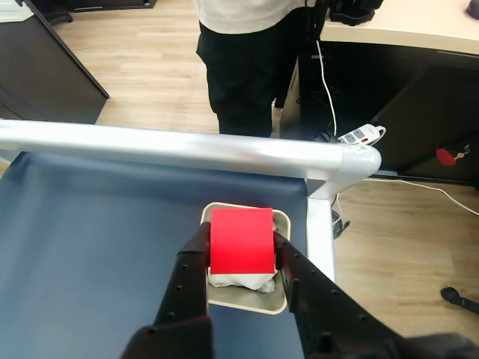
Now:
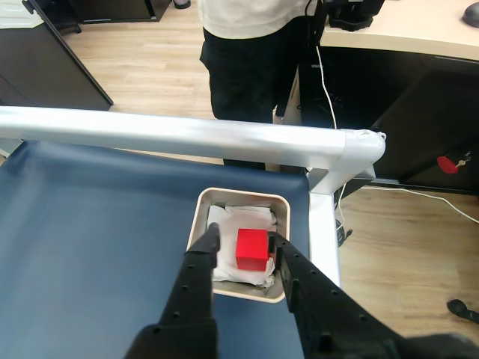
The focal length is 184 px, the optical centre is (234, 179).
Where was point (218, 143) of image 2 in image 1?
[218, 157]
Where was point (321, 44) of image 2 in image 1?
[321, 39]
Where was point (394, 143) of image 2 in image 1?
[393, 136]
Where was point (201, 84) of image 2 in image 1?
[198, 74]
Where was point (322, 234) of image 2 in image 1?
[320, 239]
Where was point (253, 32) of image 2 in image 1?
[250, 27]
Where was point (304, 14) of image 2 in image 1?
[304, 5]
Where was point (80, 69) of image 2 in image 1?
[73, 63]
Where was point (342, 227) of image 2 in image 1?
[340, 219]
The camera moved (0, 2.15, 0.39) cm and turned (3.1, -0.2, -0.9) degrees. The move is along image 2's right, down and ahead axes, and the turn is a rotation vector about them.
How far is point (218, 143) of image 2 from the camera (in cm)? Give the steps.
Match in image 1: (218, 157)
Lens distortion: small
With the camera's turn undone = (218, 157) rotated by (-3.1, 0.2, 0.9) degrees = (219, 167)
Parallax in y = 167 − 143 = 24 px
Pixels from centre = 167 − 179 = -12 px
Depth = (focal length × move down − pixels from centre × move ahead) / parallax = (184 × 2.15 − (-12) × 0.39) / 24 = (395.6 − (-4.68)) / 24 = 400.28 / 24 = 16.7 cm
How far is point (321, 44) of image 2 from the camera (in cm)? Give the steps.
Match in image 1: (321, 39)
Lens distortion: small
With the camera's turn undone = (321, 39) rotated by (-3.1, 0.2, 0.9) degrees = (320, 55)
Parallax in y = 55 − 44 = 11 px
Pixels from centre = 55 − 179 = -124 px
Depth = (focal length × move down − pixels from centre × move ahead) / parallax = (184 × 2.15 − (-124) × 0.39) / 11 = (395.6 − (-48.36)) / 11 = 443.96 / 11 = 40.4 cm
